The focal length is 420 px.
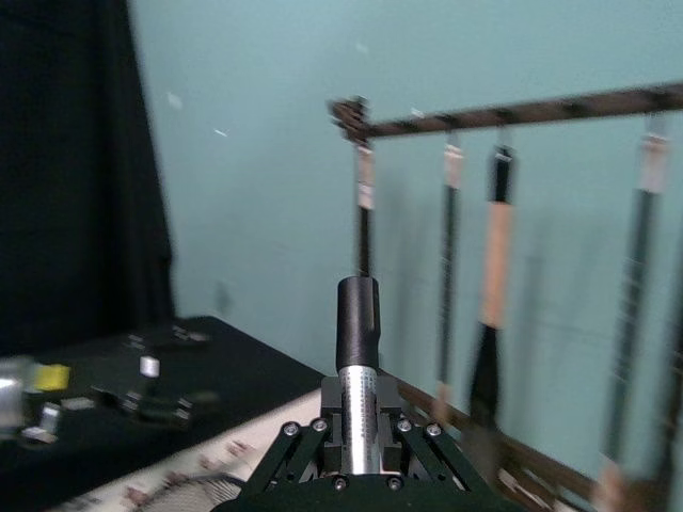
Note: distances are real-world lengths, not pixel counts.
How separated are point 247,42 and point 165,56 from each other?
0.298m

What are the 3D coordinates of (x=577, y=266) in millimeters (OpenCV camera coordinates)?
(211, 9, 368)

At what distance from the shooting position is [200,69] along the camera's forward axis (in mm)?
760

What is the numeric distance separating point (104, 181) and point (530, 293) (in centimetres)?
94.9

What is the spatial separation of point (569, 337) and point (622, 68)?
0.230 metres

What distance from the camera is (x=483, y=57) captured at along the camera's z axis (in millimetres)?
397

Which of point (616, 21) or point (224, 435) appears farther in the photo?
point (224, 435)

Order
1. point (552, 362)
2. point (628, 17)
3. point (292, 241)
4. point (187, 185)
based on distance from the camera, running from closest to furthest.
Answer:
point (628, 17)
point (552, 362)
point (292, 241)
point (187, 185)

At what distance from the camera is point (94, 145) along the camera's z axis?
0.942 metres

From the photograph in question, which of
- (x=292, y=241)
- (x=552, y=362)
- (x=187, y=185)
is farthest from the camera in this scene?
(x=187, y=185)

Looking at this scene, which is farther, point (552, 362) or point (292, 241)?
point (292, 241)

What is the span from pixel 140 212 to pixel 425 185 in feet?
2.504

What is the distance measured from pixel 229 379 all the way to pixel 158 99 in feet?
2.178

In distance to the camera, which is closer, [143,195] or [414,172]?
[414,172]

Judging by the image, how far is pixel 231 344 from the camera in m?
0.630

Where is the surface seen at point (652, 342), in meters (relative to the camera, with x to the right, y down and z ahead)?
(0.257, 0.071, 0.341)

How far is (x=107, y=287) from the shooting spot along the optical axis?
1013 millimetres

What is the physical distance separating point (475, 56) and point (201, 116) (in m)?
0.552

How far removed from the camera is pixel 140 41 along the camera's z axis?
92.1 centimetres

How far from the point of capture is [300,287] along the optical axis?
657mm

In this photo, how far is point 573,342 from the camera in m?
0.382

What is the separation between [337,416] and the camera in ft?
0.485

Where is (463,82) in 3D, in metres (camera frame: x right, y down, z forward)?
(0.124, -0.173, 0.416)
